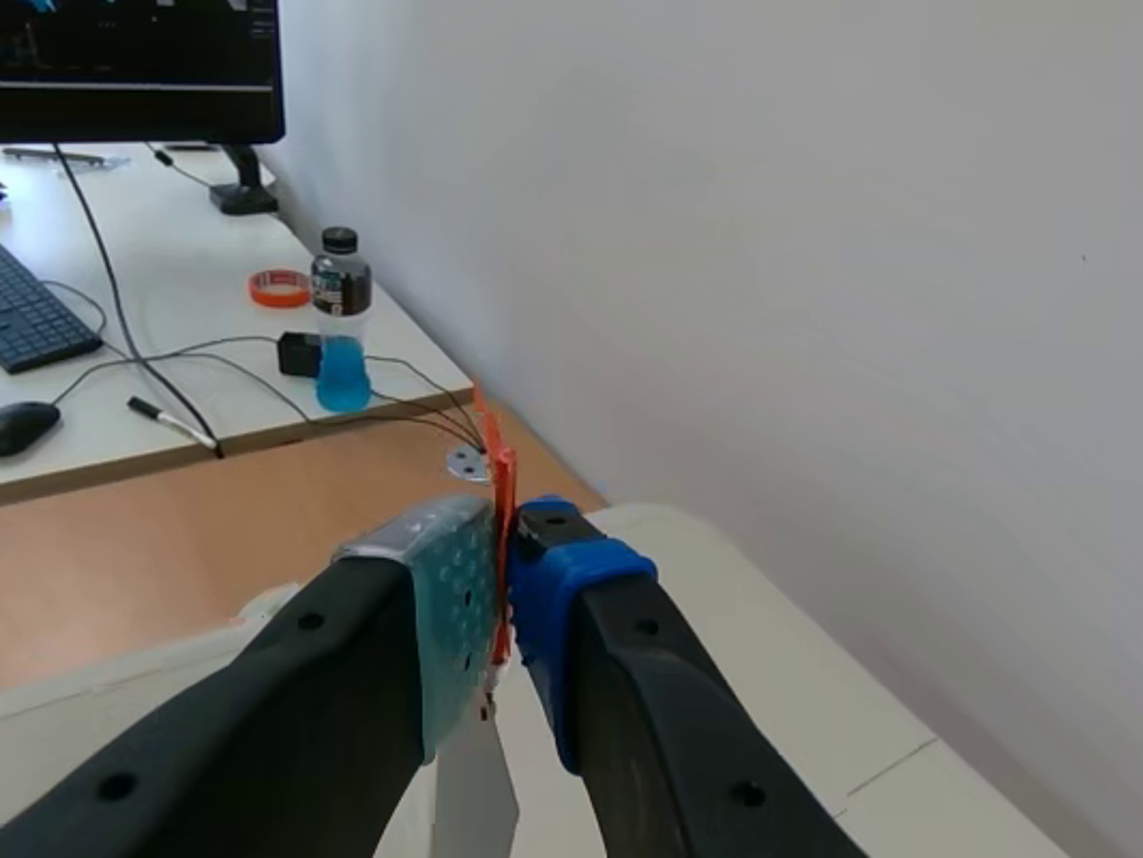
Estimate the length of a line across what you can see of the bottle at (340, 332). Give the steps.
Real size ≈ 22.7 cm
Opposite edges: (340, 228), (340, 410)
Apparent size = 410 − 228 = 182 px
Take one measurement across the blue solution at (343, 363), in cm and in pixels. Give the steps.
Real size ≈ 9.1 cm
Opposite edges: (343, 337), (343, 410)
Apparent size = 410 − 337 = 73 px
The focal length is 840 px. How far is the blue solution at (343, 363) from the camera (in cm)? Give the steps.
Distance from the camera = focal length × real size / apparent size = 840 × 9.1 / 73 = 104.7 cm
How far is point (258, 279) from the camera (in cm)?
126.4
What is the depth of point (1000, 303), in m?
0.56
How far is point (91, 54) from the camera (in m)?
1.11
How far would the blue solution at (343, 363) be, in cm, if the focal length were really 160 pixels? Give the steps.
Distance from the camera = focal length × real size / apparent size = 160 × 9.1 / 73 = 19.9 cm
